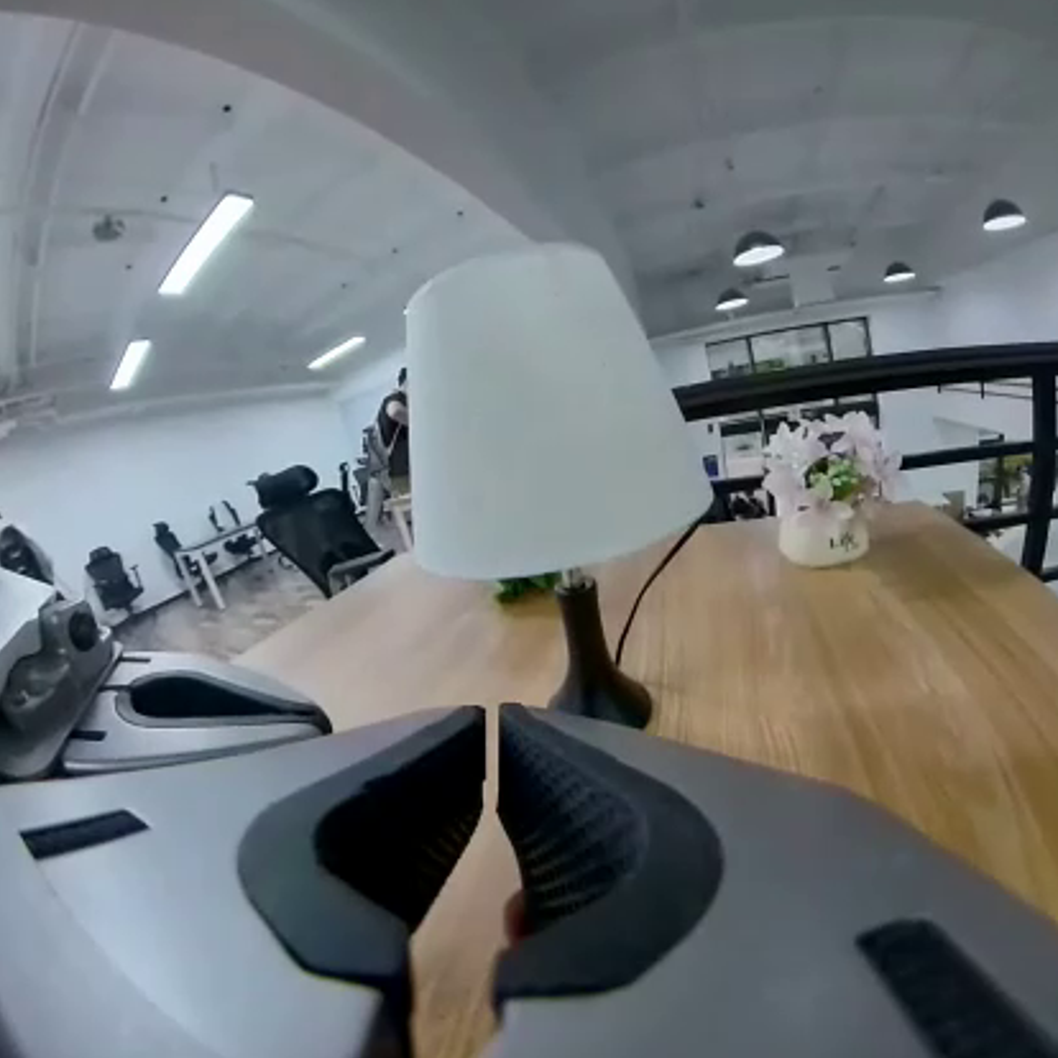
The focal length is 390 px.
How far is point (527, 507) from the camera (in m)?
0.195
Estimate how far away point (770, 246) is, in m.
2.923
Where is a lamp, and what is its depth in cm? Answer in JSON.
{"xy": [545, 433], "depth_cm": 19.4}
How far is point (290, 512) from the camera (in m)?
1.595
